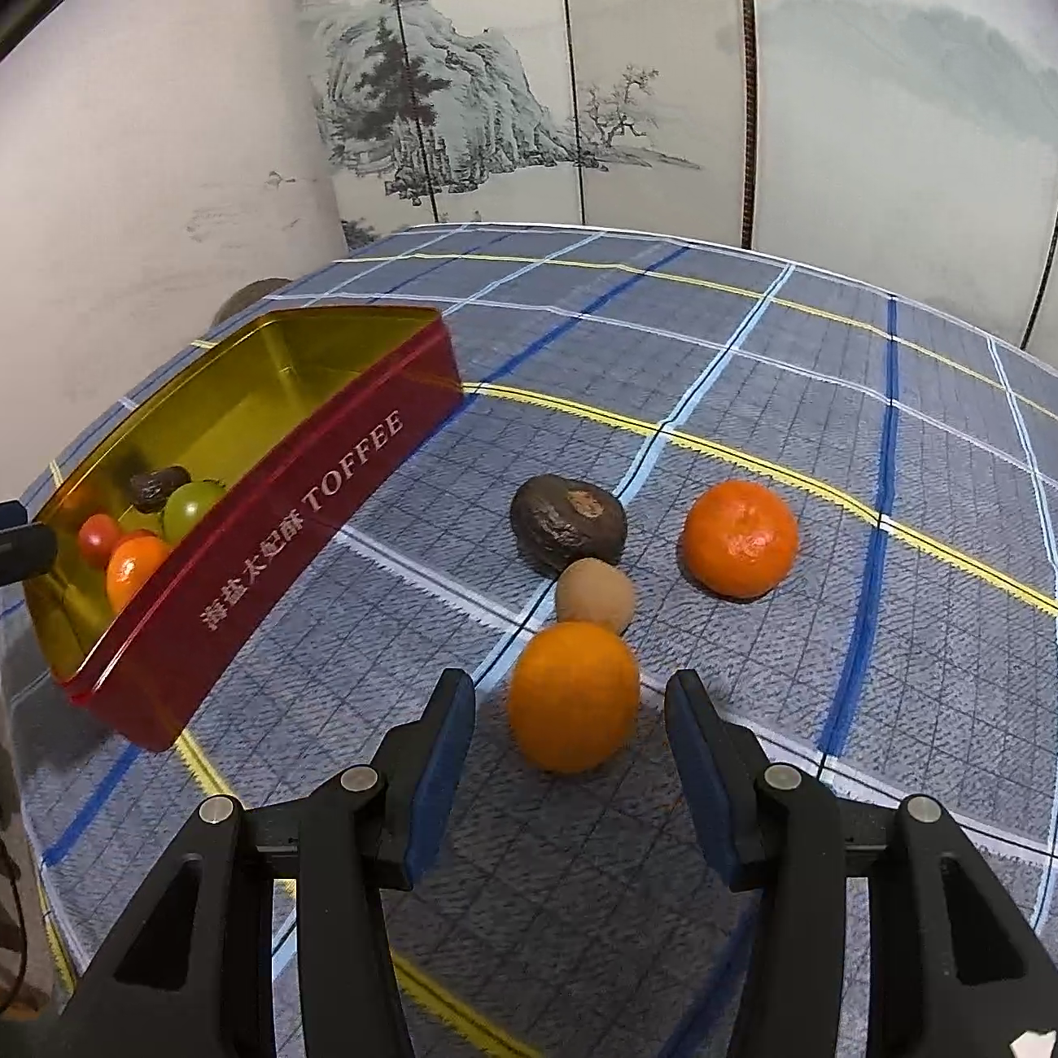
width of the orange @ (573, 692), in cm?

3.2 centimetres

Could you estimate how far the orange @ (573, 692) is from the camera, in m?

0.113 metres

